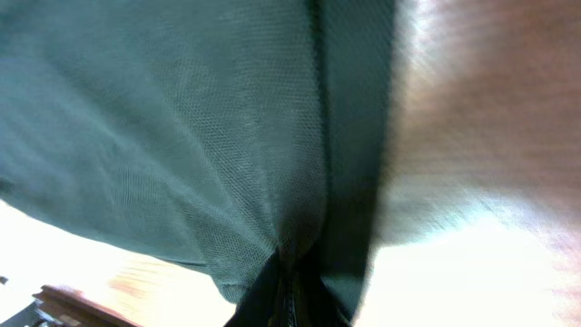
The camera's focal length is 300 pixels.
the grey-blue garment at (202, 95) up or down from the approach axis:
up
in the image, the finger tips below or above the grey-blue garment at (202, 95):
below
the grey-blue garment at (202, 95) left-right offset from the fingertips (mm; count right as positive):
-28
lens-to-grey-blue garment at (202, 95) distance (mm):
99
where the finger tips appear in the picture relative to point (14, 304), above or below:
above
